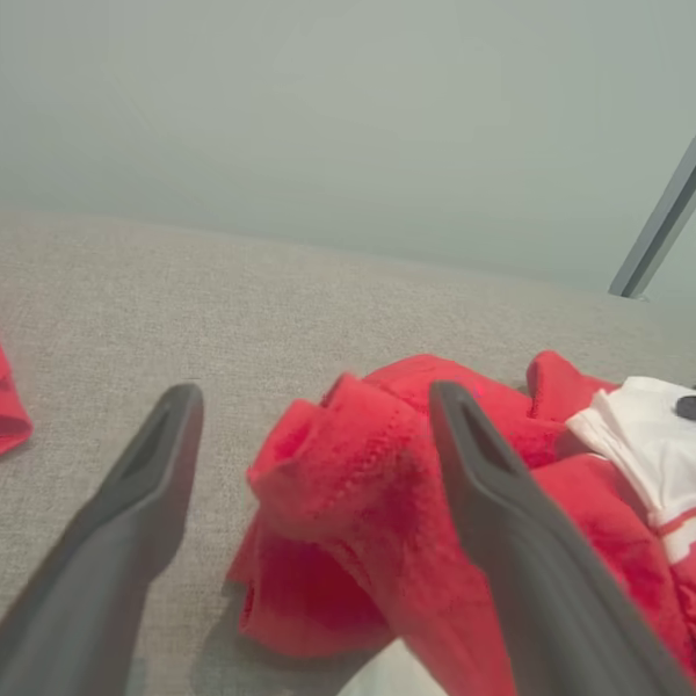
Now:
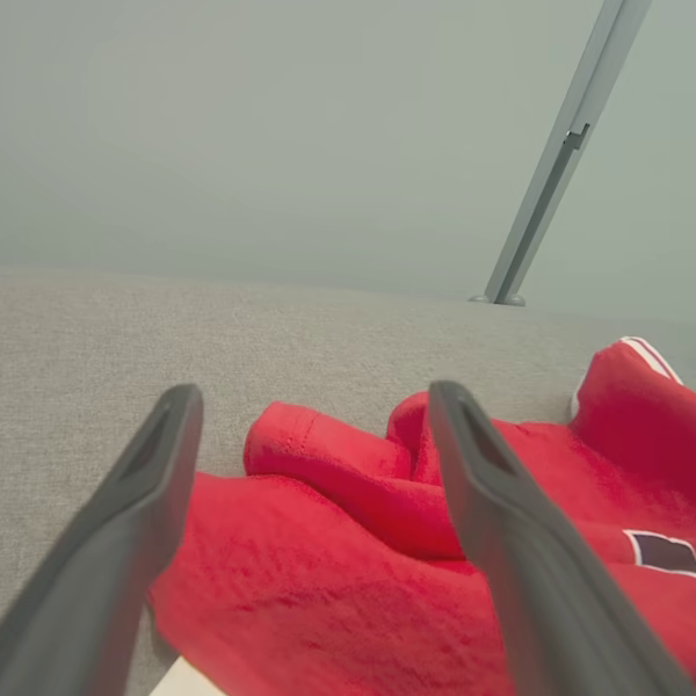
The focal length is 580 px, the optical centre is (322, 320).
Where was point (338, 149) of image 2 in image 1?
[473, 134]
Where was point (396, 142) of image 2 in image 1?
[533, 130]
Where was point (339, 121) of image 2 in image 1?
[478, 107]
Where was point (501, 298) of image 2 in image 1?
[628, 292]
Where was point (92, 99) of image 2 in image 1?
[246, 77]
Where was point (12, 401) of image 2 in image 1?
[218, 343]
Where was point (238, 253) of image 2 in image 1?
[364, 233]
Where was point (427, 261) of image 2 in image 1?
[551, 254]
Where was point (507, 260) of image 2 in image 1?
[635, 259]
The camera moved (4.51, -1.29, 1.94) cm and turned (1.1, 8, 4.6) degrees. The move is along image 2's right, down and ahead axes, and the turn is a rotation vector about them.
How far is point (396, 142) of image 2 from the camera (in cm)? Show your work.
Same point in image 1: (533, 130)
Lens distortion: small
With the camera's turn undone = (533, 130) rotated by (-1.1, -8, -4.6) degrees = (430, 137)
Parallax in x = 430 - 396 = 34 px
Pixels from centre = 430 - 322 = 108 px
Depth = (focal length * move right - pixels from centre * move ahead) / parallax = (580 * 4.51 - 108 * 1.94) / 34 = (2615.8 - 209.52) / 34 = 2406.28 / 34 = 70.8 cm
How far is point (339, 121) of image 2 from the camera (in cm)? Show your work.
Same point in image 1: (478, 107)
Lens distortion: small
With the camera's turn undone = (478, 107) rotated by (-1.1, -8, -4.6) degrees = (377, 116)
Parallax in x = 377 - 339 = 38 px
Pixels from centre = 377 - 322 = 55 px
Depth = (focal length * move right - pixels from centre * move ahead) / parallax = (580 * 4.51 - 55 * 1.94) / 38 = (2615.8 - 106.7) / 38 = 2509.1 / 38 = 66.0 cm
